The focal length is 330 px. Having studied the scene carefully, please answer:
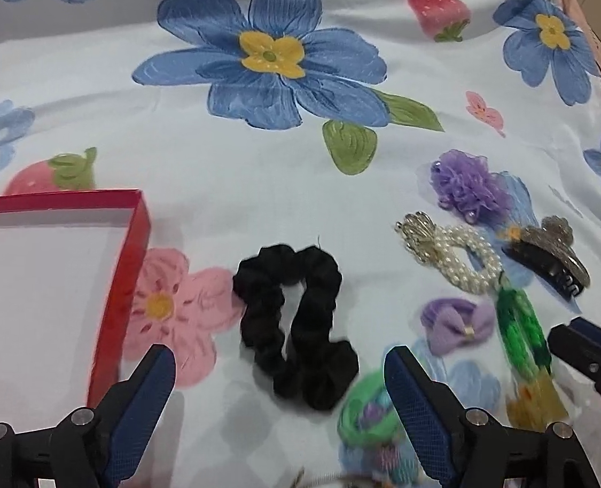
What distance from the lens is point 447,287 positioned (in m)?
0.207

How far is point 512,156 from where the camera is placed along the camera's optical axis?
1.199 feet

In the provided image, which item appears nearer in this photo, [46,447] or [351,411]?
[46,447]

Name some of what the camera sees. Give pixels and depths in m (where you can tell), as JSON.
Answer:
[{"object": "black scrunchie", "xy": [295, 319]}, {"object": "open red box", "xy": [119, 286], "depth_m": 0.144}]

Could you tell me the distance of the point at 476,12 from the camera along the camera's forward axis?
0.374m

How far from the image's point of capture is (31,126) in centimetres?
20.9

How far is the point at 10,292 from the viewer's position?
5.73 inches

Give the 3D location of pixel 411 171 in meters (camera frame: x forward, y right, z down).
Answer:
(0.273, 0.097, -0.064)

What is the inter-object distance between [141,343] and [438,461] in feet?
0.477

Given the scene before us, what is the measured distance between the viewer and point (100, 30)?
0.841ft

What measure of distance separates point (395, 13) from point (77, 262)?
478 mm

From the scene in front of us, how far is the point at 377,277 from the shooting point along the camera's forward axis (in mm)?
199

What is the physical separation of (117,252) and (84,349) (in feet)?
0.207

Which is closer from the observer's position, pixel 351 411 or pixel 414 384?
pixel 414 384

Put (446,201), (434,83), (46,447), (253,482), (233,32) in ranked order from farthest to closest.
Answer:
(434,83) → (233,32) → (446,201) → (253,482) → (46,447)

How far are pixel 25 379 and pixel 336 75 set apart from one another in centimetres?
39.9

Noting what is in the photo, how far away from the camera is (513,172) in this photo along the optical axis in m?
0.331

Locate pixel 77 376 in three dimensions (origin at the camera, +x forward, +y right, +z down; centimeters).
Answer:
(13.0, -11.3, 6.6)
